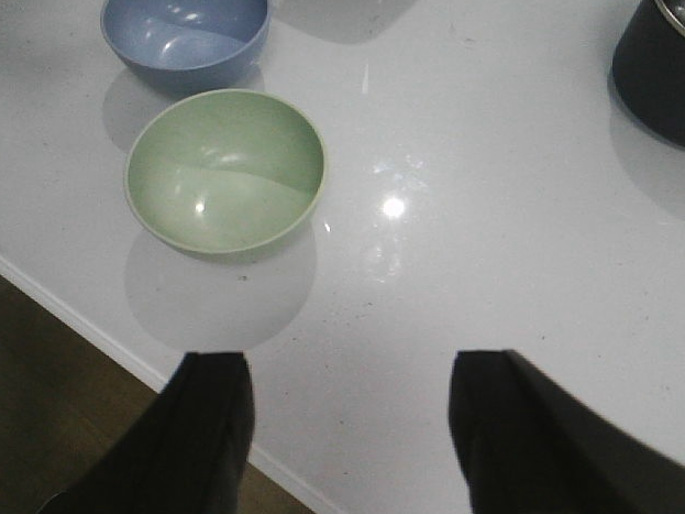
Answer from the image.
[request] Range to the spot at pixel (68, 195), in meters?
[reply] 0.415 meters
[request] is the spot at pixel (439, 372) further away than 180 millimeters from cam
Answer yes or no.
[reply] Yes
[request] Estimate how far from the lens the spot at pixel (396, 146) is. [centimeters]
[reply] 44.4 centimeters
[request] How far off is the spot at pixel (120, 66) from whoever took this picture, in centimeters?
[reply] 48.1 centimeters
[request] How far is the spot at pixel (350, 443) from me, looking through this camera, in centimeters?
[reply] 33.9 centimeters
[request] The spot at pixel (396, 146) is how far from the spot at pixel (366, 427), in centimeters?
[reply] 22.4 centimeters
